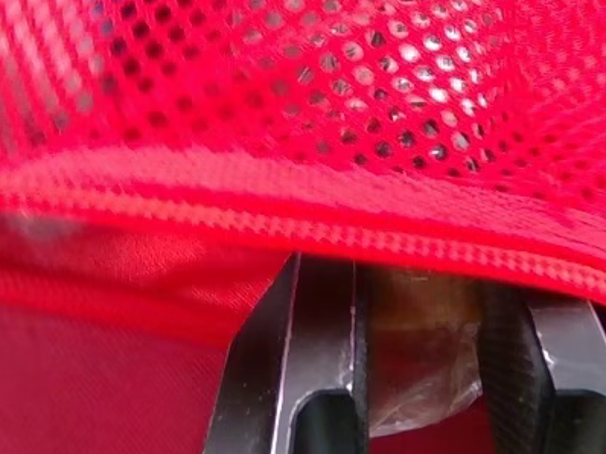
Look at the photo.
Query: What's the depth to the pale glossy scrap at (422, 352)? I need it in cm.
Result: around 7.9 cm
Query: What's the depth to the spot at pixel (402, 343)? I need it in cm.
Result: around 7.8 cm
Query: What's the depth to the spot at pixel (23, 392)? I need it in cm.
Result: around 10.2 cm
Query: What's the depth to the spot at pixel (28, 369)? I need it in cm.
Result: around 10.1 cm
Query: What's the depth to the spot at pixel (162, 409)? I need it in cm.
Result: around 9.8 cm
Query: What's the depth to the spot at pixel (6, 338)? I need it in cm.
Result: around 9.9 cm
